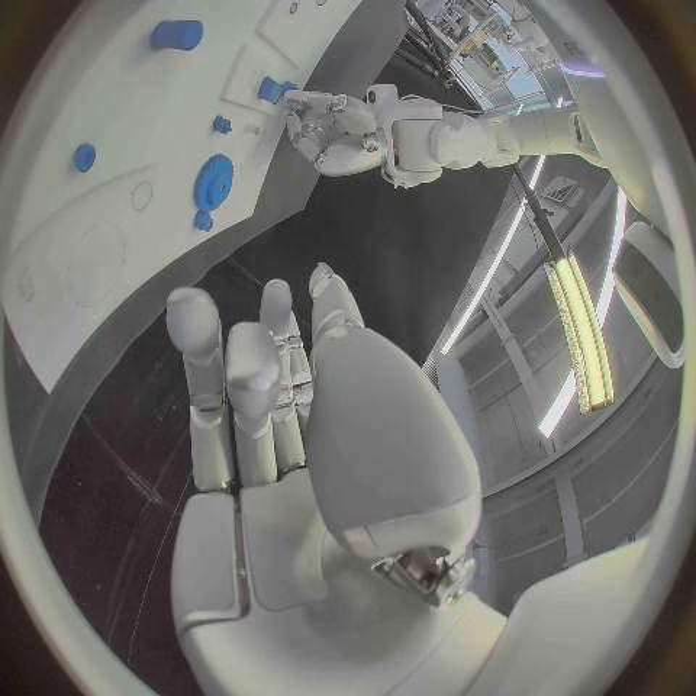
### camera to point (206, 189) distance pls
Reply in plain English.
0.17 metres from the camera.

### Estimate the true distance between point (516, 328) and point (216, 218). Reply in plain English.
Close to 3.29 metres.

### Camera distance of point (473, 431)? Reply in plain English.
The depth is 1.95 metres.

### Say whether point (216, 218) sits closer to the lens than point (492, 367) does. Reply YES or NO.
YES

